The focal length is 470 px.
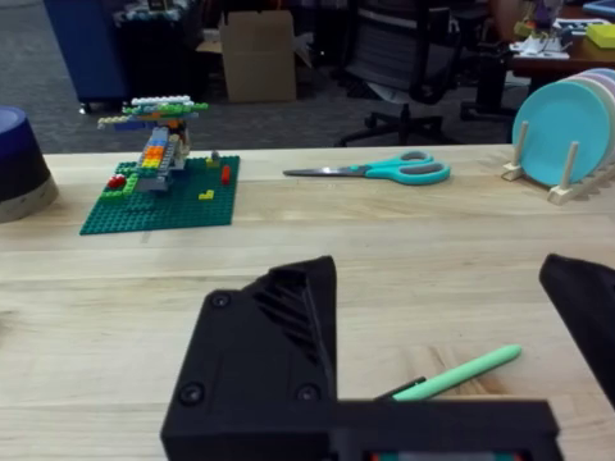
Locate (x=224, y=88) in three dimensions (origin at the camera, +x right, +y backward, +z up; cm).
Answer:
(-60.7, -350.6, 104.7)

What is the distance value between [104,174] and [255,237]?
26.1 cm

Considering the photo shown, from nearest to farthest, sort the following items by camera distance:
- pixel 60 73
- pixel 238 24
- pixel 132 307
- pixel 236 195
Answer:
1. pixel 132 307
2. pixel 236 195
3. pixel 238 24
4. pixel 60 73

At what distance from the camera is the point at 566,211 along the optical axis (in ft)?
1.66

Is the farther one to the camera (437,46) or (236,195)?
(437,46)

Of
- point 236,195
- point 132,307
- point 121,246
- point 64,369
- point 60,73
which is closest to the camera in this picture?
point 64,369

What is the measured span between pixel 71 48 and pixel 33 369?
3.13 meters

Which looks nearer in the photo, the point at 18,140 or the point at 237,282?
the point at 237,282

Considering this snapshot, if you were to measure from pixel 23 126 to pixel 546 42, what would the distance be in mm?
1361

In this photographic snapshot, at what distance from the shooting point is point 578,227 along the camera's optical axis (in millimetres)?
484

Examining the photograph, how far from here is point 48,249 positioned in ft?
1.64

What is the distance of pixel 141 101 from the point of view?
0.55 m

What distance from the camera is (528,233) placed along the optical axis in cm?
48.0

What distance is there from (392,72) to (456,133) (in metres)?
0.76

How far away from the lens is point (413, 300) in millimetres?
410

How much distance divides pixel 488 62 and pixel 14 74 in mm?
3939

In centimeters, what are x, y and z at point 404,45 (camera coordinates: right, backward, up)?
(42.7, -204.0, 81.4)

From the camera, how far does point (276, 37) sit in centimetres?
298.8

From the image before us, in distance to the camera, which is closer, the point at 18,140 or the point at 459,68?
the point at 18,140

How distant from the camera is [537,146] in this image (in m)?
0.54

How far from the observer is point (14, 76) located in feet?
12.84

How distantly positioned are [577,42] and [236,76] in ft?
7.30

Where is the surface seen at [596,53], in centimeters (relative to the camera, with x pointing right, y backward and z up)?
(84.4, -132.2, 51.8)
